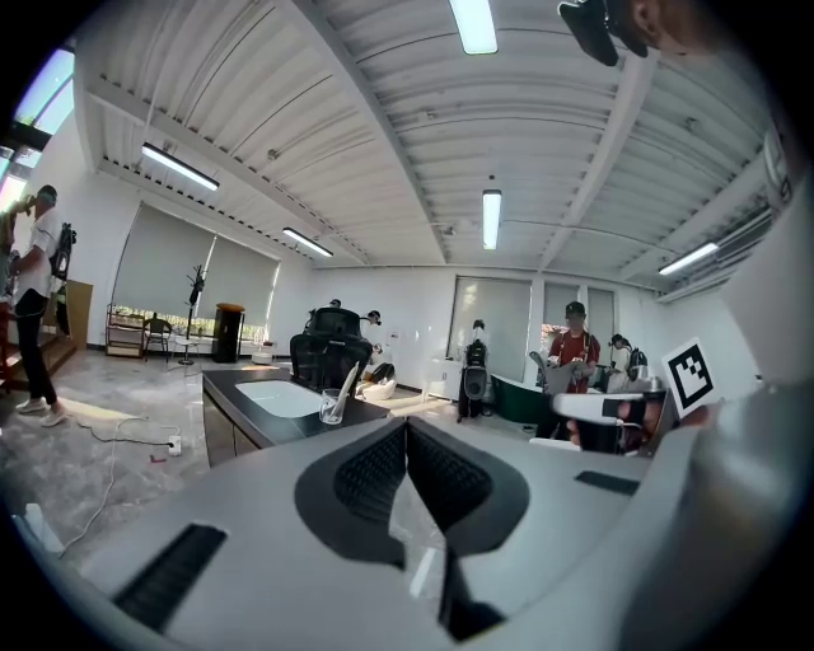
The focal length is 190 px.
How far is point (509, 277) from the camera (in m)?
3.599
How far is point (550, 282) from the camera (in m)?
3.348
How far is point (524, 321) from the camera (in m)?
3.465
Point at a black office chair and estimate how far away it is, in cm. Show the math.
Position in the image: (332, 351)
Edge pixels: (291, 364), (360, 334)
Span in the image = √((360 - 291)² + (364 - 334)²) = 75 px
Physical span ≈ 46.4 cm
Depth = focal length · physical span / span in the image = 190 · 46.4 / 75 = 117.5 cm
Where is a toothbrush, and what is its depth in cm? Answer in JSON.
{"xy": [349, 378], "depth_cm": 59.0}
